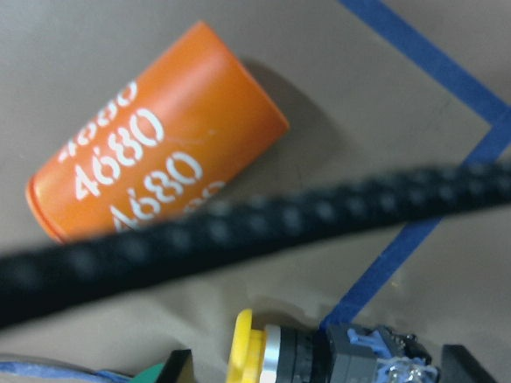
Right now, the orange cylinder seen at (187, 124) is 0.10 meters from the gripper tips.
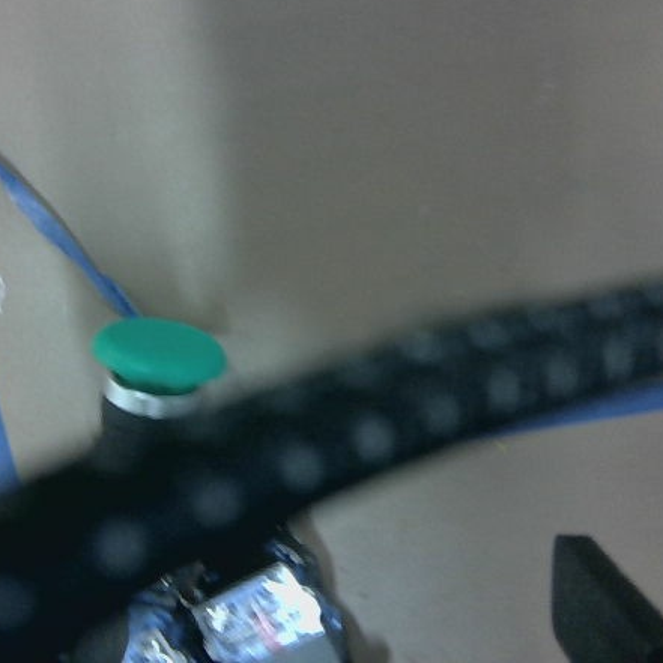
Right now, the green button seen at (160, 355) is 0.07 meters from the gripper tips.
